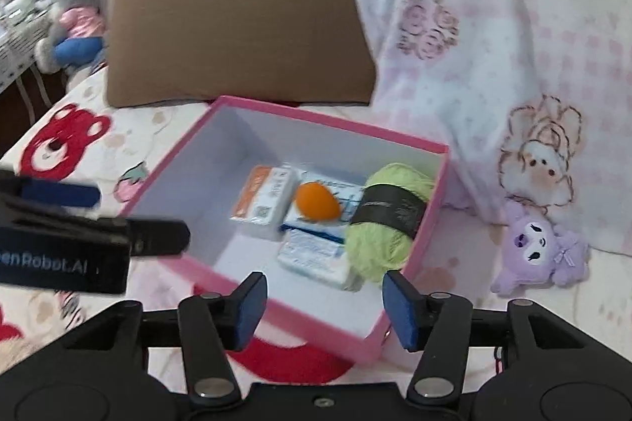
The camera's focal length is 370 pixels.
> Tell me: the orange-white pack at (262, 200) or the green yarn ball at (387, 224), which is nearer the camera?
The green yarn ball
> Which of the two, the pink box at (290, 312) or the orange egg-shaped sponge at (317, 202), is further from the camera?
The orange egg-shaped sponge
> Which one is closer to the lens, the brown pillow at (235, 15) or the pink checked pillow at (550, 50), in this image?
The pink checked pillow
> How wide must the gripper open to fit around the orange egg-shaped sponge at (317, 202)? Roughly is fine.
49 mm
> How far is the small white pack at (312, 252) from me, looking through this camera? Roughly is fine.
397 mm
